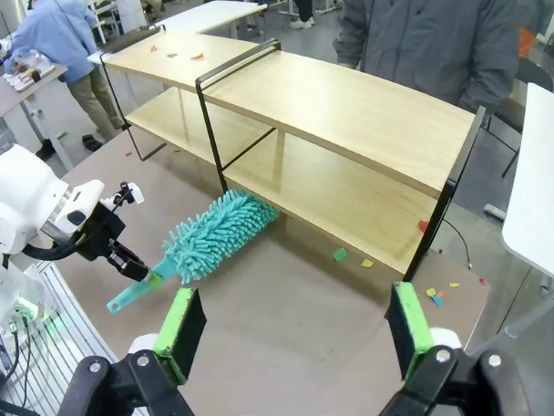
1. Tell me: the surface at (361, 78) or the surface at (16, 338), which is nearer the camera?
surface at (361, 78)
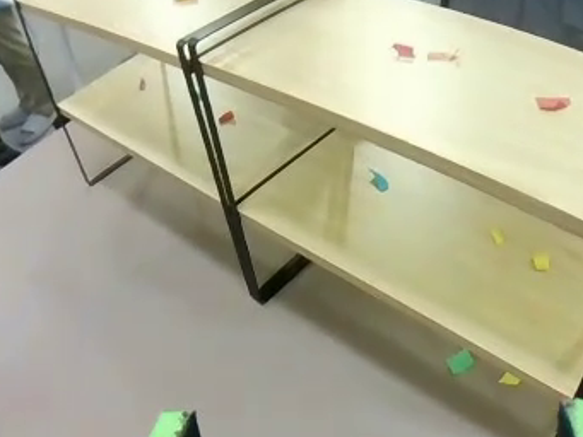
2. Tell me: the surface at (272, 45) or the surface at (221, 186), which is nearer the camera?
surface at (272, 45)
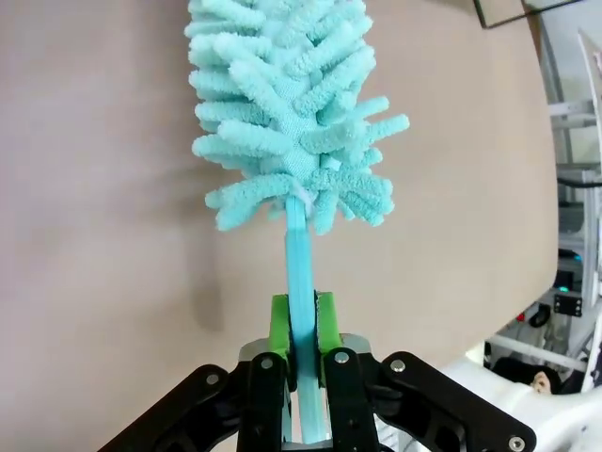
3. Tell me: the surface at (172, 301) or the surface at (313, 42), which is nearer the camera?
surface at (313, 42)
